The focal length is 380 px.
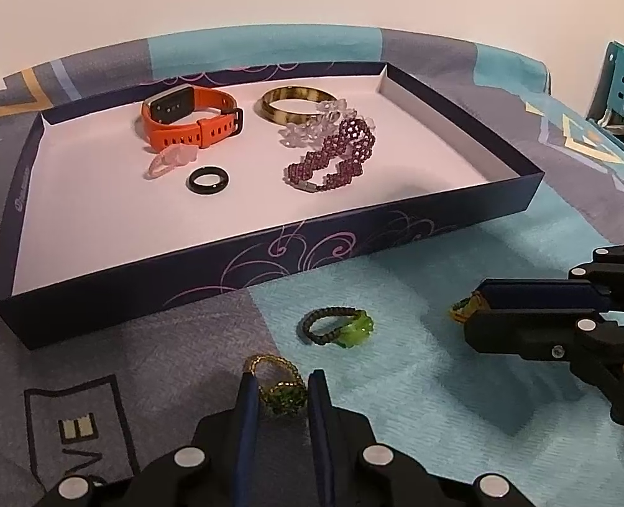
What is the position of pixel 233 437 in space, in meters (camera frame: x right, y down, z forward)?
(-0.018, 0.044, 0.083)

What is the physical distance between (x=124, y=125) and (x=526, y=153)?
0.330 metres

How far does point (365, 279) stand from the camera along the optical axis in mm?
171

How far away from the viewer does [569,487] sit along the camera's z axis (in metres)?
0.107

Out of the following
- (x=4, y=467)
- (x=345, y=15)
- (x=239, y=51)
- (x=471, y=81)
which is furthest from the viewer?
(x=471, y=81)

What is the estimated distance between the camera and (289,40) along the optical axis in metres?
0.346

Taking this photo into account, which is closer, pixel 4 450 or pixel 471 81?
pixel 4 450

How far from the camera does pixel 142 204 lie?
0.188 metres

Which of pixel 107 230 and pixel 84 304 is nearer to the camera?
pixel 84 304

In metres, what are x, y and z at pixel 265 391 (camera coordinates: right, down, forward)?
(-0.016, 0.047, 0.125)

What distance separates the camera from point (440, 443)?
12.0 centimetres

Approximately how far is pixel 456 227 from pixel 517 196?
0.053 meters

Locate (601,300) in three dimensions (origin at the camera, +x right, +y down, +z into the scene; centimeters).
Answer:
(11.8, 1.6, 12.1)

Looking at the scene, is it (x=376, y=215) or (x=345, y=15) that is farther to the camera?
(x=345, y=15)

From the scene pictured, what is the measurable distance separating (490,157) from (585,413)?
18.1 centimetres

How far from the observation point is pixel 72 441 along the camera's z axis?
10.1 centimetres

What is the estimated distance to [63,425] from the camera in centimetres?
10.4

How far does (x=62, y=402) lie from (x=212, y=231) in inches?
4.10

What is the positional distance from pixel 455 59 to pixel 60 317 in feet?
1.702

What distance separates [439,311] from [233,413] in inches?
4.16

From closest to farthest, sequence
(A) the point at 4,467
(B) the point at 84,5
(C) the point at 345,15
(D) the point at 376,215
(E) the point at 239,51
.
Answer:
(A) the point at 4,467, (D) the point at 376,215, (B) the point at 84,5, (E) the point at 239,51, (C) the point at 345,15

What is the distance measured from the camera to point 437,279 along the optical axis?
6.93 inches

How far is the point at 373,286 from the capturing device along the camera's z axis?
0.553 ft
